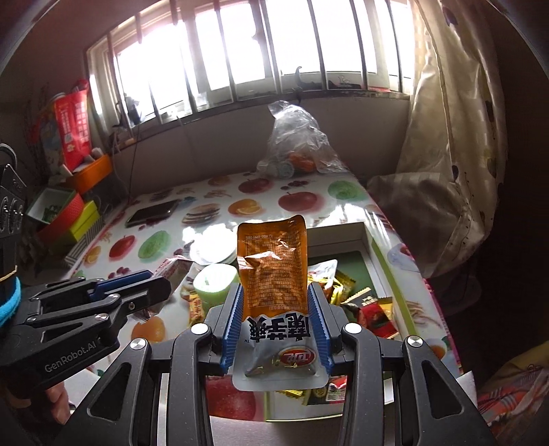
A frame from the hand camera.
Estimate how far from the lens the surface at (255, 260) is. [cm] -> The camera is 14.3 cm from the surface at (255, 260).
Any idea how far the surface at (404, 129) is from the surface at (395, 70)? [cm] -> Around 22.4 cm.
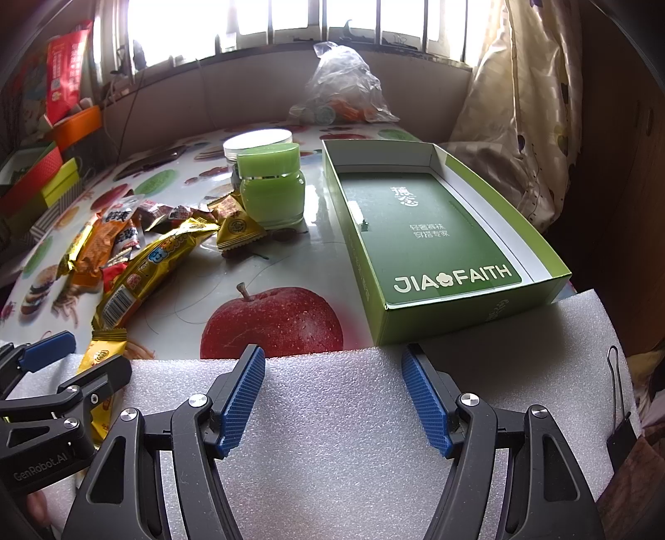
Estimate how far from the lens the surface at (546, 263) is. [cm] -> The camera is 14.4 cm from the surface at (546, 263).
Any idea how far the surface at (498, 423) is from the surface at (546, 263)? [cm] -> Around 14.9 cm.
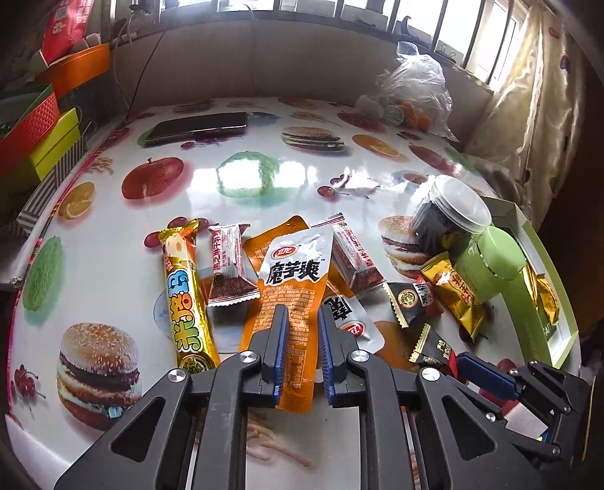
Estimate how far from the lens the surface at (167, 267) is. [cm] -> The camera is 13.9 cm from the surface at (167, 267).
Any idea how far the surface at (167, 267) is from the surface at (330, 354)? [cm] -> Around 12.0 cm.
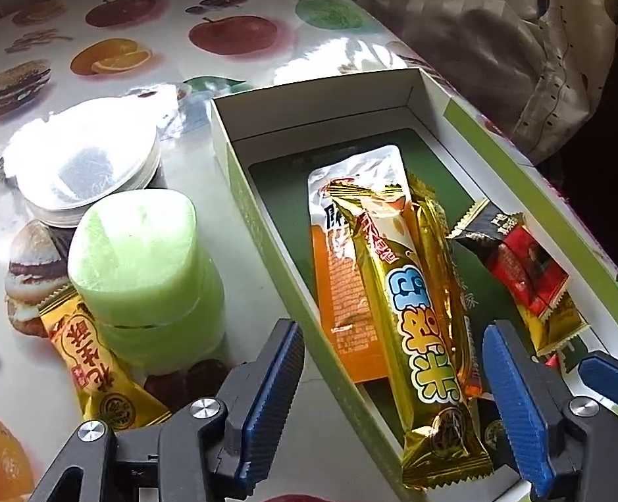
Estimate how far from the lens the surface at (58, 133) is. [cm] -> The camera is 15.6 cm from the surface at (58, 133).
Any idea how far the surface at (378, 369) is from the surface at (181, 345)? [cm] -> Around 8.0 cm.
